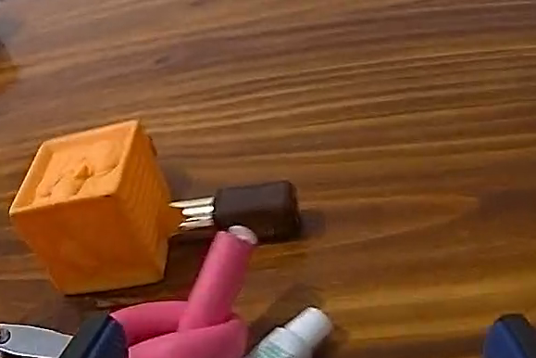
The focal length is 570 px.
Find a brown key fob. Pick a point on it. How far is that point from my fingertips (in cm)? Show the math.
Where the fingertips would meet: pixel (307, 328), depth ≈ 12.9 cm
Brown key fob: pixel (256, 209), depth ≈ 24.5 cm
Ahead = object depth − fingertip depth = 24.5 − 12.9 = 11.6 cm
Right of the fingertips ≈ -2.1 cm
Down from the fingertips ≈ -2.0 cm
Total distance = √(ahead² + right² + down²) = √(11.6² + (-2.1)² + (-2.0)²) = 12.0 cm
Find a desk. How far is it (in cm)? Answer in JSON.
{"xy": [455, 58], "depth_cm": 35.0}
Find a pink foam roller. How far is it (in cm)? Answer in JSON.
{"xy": [187, 337], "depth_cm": 19.1}
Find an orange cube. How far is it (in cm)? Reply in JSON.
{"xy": [94, 216], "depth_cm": 22.3}
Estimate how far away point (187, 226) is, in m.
0.25
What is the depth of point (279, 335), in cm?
19.7
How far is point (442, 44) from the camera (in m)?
0.37
